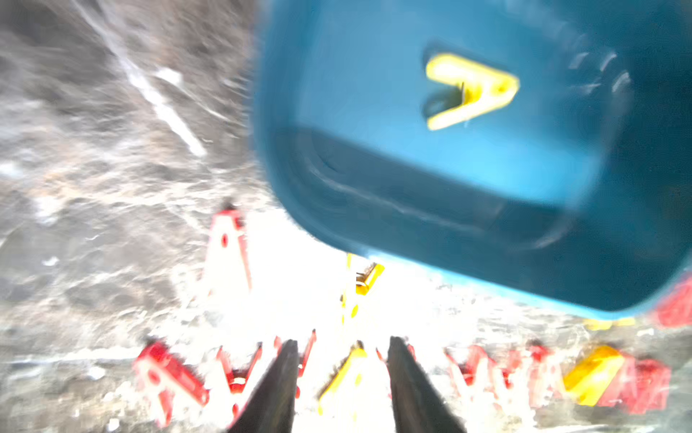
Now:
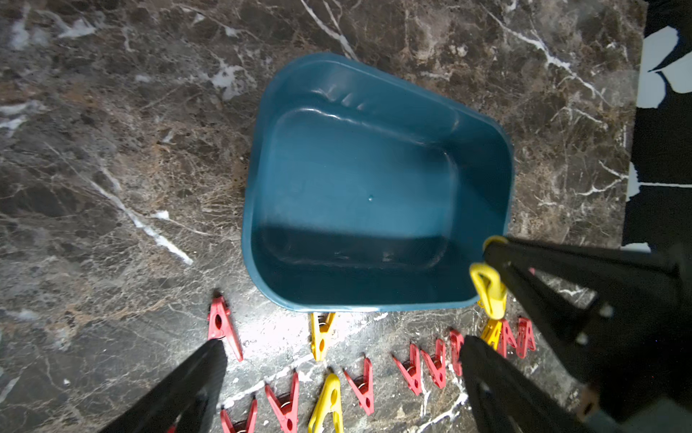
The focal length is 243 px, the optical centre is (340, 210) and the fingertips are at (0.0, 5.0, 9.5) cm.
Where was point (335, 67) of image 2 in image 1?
out of view
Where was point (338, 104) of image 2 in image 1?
out of view
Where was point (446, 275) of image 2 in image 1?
[556, 264]
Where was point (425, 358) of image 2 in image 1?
[491, 369]
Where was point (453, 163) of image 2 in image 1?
[620, 98]
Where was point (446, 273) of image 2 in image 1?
[557, 262]
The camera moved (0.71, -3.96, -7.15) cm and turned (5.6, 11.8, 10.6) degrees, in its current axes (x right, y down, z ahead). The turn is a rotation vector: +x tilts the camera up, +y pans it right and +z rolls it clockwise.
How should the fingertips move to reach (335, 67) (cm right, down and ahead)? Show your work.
Match in image 1: out of view, so can't triangulate
Depth: about 16.6 cm
Right of the camera: about -0.3 cm
Down from the camera: about -9.1 cm
Offset = (right, down, depth) - fingertips = (-0.3, -9.1, 16.6) - (0.0, 5.0, 9.5) = (-0.3, -14.1, 7.1) cm
Is that point where the fingertips would close? no
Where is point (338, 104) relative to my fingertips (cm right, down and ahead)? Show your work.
Match in image 1: out of view, so can't triangulate
Depth: about 21.9 cm
Right of the camera: about -0.1 cm
Down from the camera: about -8.9 cm
Offset = (right, down, depth) - fingertips = (-0.1, -8.9, 21.9) - (0.0, 5.0, 9.5) = (-0.1, -13.9, 12.4) cm
Is that point where the fingertips would close? no
